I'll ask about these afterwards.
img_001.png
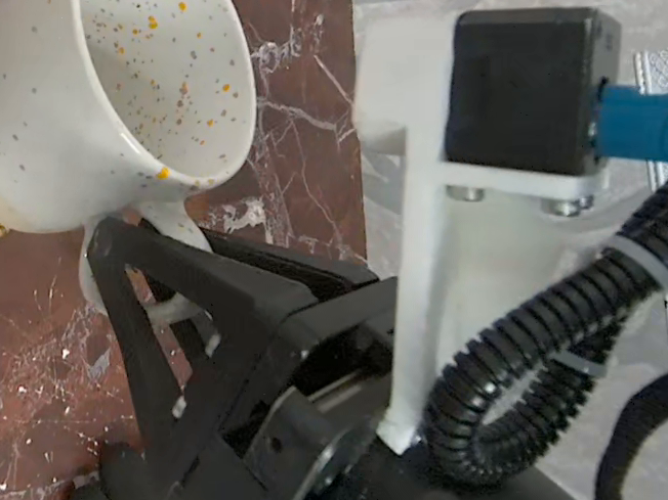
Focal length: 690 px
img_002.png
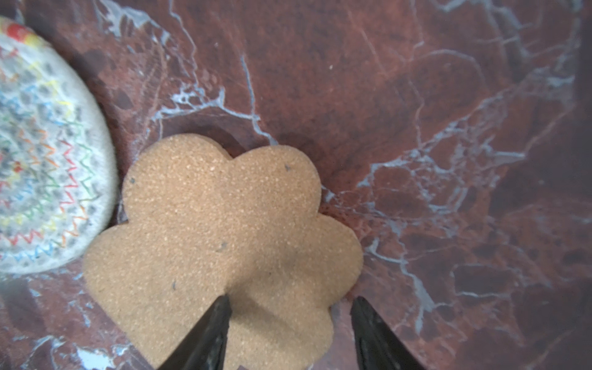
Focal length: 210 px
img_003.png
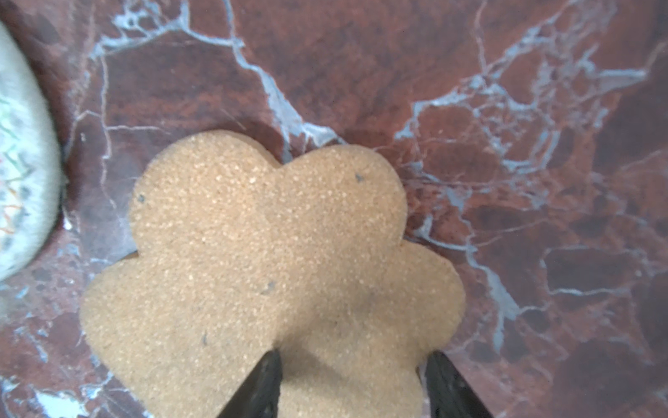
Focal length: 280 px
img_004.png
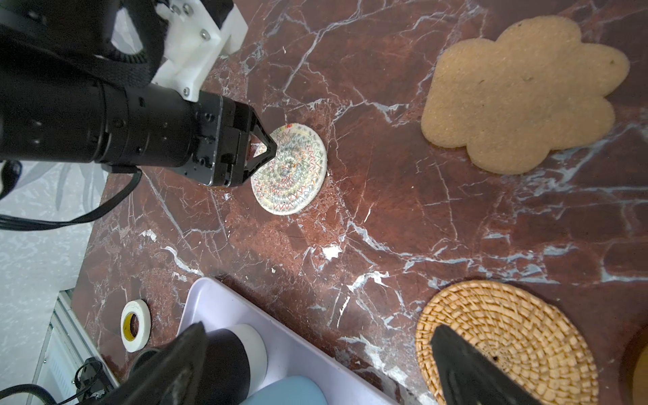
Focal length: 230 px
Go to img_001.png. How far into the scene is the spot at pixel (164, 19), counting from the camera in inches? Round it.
Close to 10 inches.
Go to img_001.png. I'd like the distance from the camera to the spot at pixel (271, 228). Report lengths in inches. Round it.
Estimated at 20 inches.
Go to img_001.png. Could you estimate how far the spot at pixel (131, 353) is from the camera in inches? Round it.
8 inches from the camera.
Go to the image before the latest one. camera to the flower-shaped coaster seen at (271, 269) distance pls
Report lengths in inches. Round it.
About 4 inches from the camera.
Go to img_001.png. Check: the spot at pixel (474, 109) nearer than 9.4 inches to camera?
Yes
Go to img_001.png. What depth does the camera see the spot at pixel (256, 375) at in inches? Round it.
7 inches from the camera.
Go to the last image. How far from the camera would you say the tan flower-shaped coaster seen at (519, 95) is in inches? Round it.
About 7 inches.
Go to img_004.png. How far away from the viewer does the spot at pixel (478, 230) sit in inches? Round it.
7 inches or so.
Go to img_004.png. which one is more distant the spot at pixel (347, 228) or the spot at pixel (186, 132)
The spot at pixel (347, 228), I'd say.
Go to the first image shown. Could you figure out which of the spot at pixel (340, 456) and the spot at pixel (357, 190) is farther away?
Farther: the spot at pixel (357, 190)
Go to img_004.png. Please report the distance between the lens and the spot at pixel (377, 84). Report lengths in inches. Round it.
Approximately 10 inches.
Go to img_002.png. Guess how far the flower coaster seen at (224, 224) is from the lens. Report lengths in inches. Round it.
3 inches, roughly.
